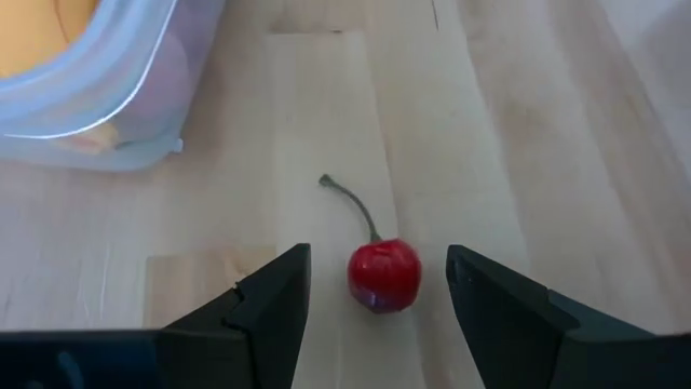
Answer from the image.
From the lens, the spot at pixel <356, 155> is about 14.0 centimetres away.
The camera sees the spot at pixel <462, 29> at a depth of 16.6 centimetres.
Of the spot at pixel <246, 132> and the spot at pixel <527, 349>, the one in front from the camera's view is the spot at pixel <527, 349>.
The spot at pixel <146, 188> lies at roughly 12.8 centimetres from the camera.
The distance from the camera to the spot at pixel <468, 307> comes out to 9.1 centimetres.
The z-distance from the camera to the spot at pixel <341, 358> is 11.5 centimetres.
